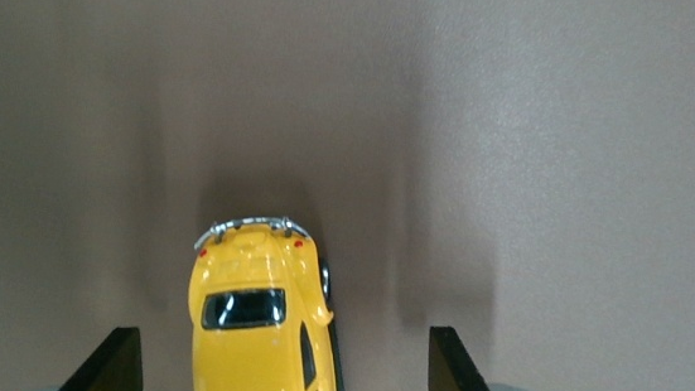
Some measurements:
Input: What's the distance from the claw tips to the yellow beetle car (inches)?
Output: Approximately 0.8 in.
